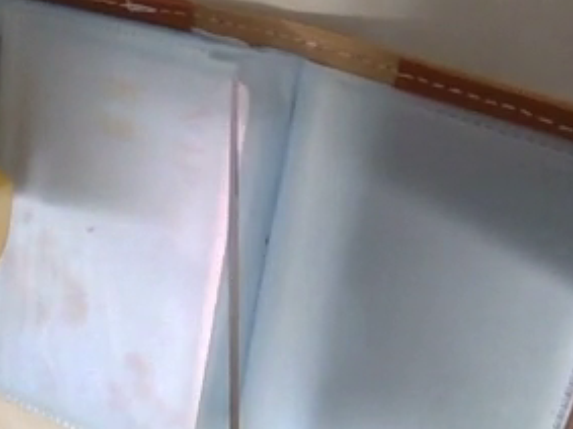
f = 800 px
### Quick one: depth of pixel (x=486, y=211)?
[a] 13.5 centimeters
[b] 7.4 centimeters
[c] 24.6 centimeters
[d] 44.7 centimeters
a

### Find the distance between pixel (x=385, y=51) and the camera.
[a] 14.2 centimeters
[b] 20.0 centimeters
a

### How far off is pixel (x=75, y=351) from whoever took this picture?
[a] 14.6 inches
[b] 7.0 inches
b

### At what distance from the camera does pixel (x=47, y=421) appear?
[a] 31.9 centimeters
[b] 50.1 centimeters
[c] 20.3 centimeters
c

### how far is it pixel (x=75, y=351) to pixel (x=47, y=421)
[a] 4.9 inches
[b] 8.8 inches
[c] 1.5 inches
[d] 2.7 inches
c

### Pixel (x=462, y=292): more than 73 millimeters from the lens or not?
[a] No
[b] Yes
b

